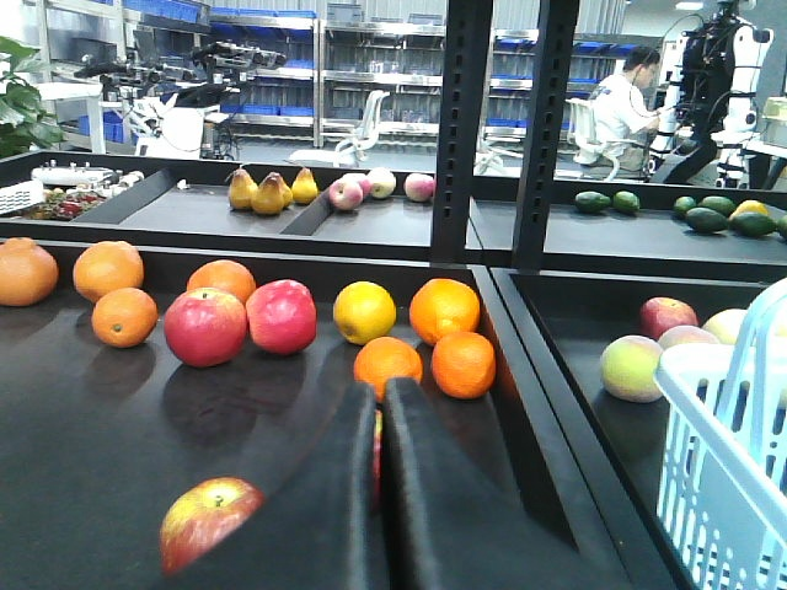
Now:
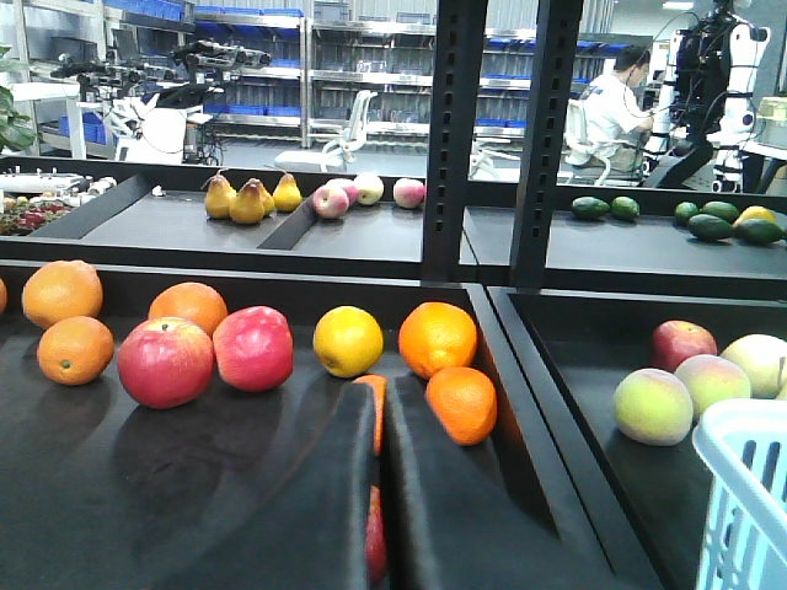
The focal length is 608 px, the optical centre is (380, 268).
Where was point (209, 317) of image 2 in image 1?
[241, 290]
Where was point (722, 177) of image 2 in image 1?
[725, 175]
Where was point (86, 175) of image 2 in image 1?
[116, 169]
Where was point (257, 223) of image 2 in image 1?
[277, 213]
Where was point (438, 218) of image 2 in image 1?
[446, 204]
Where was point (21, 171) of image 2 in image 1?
[56, 165]
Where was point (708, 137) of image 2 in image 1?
[713, 135]
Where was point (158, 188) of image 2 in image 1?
[182, 182]
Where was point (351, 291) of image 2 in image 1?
[366, 271]
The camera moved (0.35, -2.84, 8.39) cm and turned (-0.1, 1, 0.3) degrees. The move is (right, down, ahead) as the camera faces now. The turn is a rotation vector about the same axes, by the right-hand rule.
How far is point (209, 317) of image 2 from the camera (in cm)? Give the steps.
Same point in image 1: (241, 290)
Lens distortion: small
Corrected for the turn = (241, 290) rotated by (0.1, -1, -0.3) degrees = (230, 290)
Shift in y = 290 - 317 = -27 px
Pixels from centre = 290 - 268 = 22 px
Depth = (focal length × move down - pixels from centre × move ahead) / shift = (608 × (-2.84) - 22 × 8.39) / (-27) = (-1726.72 - 184.58) / (-27) = -1911.3 / (-27) = 70.8 cm
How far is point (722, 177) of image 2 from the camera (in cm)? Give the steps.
Same point in image 1: (725, 175)
Lens distortion: small
Corrected for the turn = (725, 175) rotated by (0.1, -1, -0.3) degrees = (711, 173)
Shift in x = 711 - 722 = -11 px
Pixels from centre = 711 - 380 = 331 px
Depth = (focal length × move right - pixels from centre × move ahead) / shift = (608 × 0.35 - 331 × 8.39) / (-11) = (212.8 - 2777.09) / (-11) = -2564.29 / (-11) = 233.1 cm
